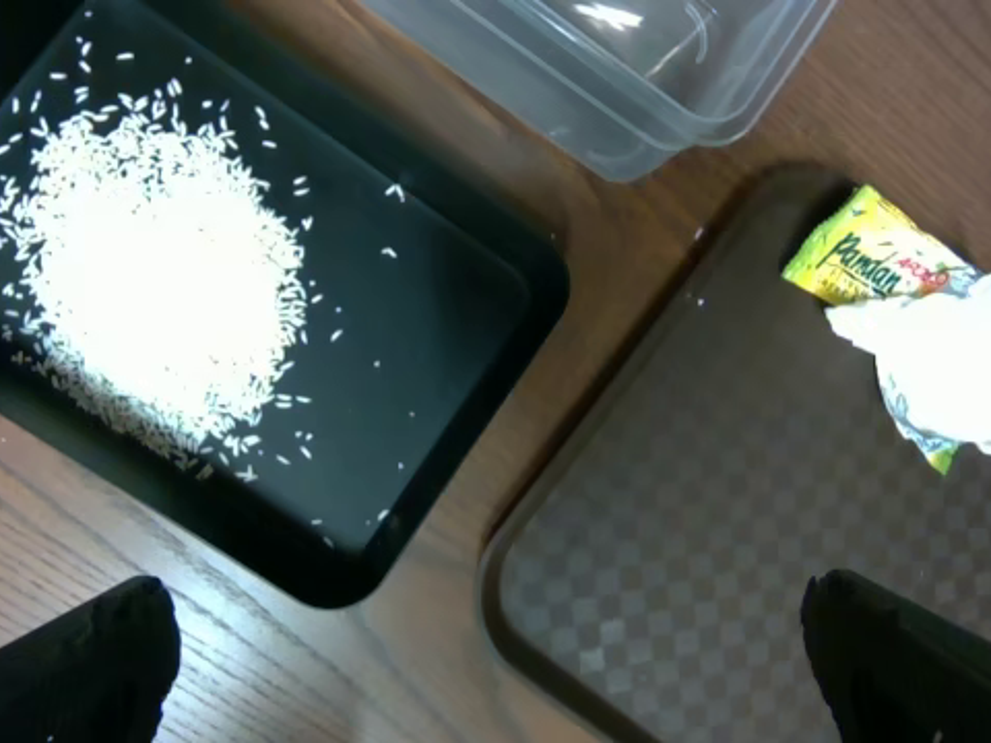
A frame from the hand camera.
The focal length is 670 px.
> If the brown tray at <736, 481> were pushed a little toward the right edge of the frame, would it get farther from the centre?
yes
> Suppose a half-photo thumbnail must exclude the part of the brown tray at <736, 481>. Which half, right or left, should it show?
left
